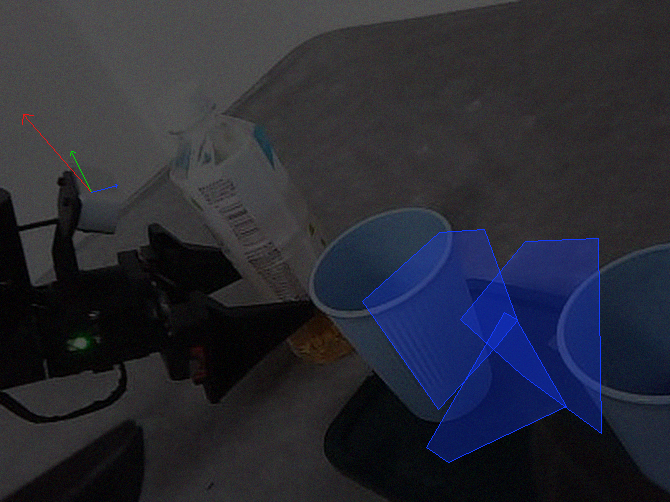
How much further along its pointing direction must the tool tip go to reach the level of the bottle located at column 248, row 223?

~30.1cm

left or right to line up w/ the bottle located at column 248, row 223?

left

